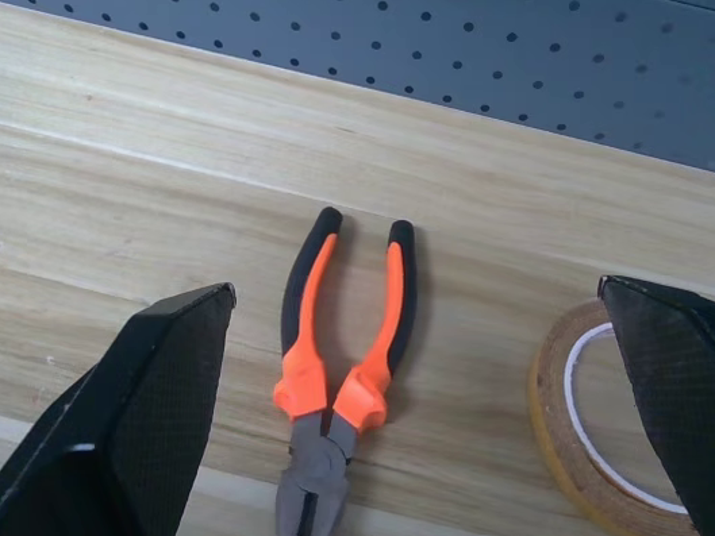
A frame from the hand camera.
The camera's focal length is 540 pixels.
Query: Range to the surface at x=472, y=525? (in mm) Format: JSON
Result: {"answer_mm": 191}
Query: The surface at x=622, y=203 vs the surface at x=85, y=184: is the first one nearer the camera? Format: JSON
Result: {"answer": false}
Query: Please report the distance between the lens and the surface at x=335, y=213. (in mm) Format: JSON
Result: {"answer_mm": 246}
Query: Of the two, the surface at x=392, y=520 and the surface at x=445, y=235, which one is farther back? Format: JSON
Result: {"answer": "surface at x=445, y=235"}
Query: From the surface at x=445, y=235, how far is the surface at x=85, y=184? (in mm) Format: JSON
Result: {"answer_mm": 174}
